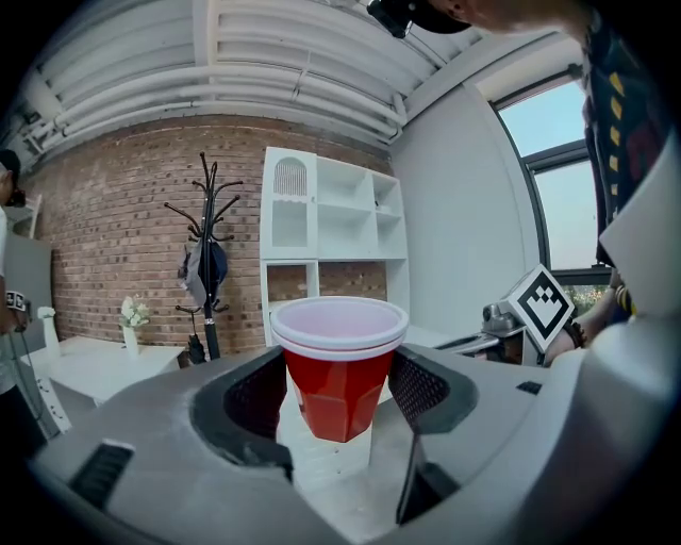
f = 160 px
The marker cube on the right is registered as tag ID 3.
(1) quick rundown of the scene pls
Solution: A gripper is holding a red cup with a white rim in a room with a brick wall and white pipes along the ceiling. Behind it are a white shelving unit, a dark coat rack and a white table with flowers in a vase. People are partly visible at the left and right edges, and there's a window on the right.
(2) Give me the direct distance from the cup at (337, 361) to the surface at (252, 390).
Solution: 4.0 cm
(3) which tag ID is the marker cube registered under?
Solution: The marker cube is registered as tag ID 3.
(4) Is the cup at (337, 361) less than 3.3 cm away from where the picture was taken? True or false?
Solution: False.
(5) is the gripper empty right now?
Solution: No, it has a red cup with a white rim between its jaws.
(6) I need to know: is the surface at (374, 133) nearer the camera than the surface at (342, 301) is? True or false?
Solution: False.
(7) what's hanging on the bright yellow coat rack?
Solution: The rack is dark, not yellow; it looks like fabric items or caps.
